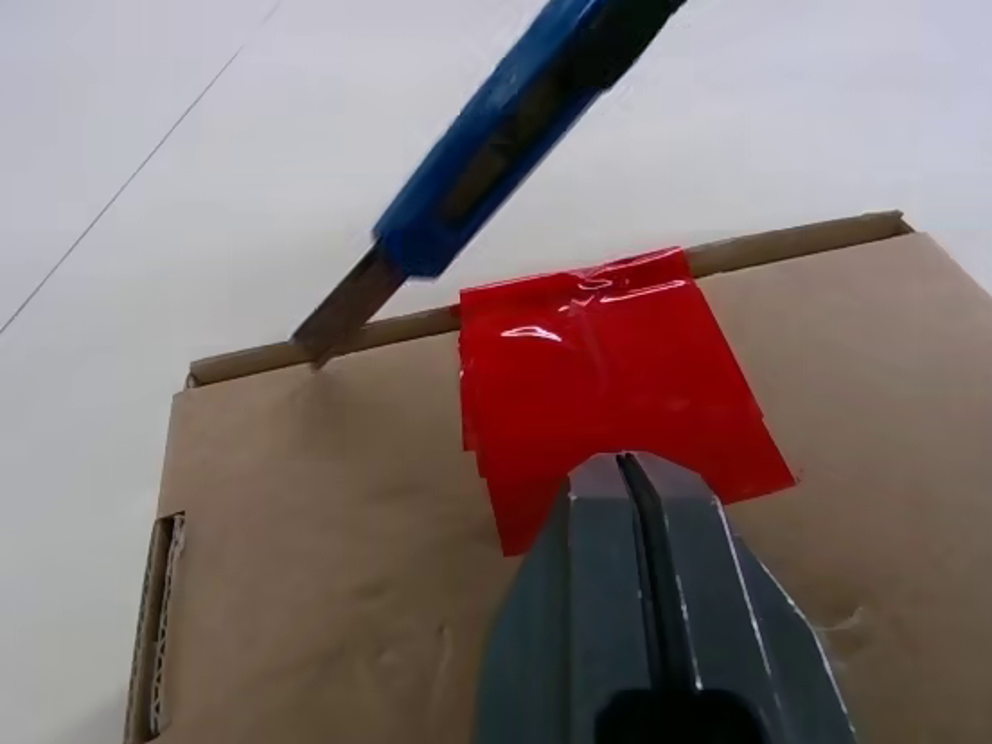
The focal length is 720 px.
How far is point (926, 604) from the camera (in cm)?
9.7
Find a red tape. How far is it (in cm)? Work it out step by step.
Pixel: (613, 385)
Endpoints: (463, 428), (737, 363)
Span in the image = √((737 - 463)² + (428 - 363)²) = 282 px
True span ≈ 4.9 cm
Depth = focal length × true span / span in the image = 720 × 4.9 / 282 = 12.5 cm
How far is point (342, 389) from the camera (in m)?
0.127
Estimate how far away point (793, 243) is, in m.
0.157
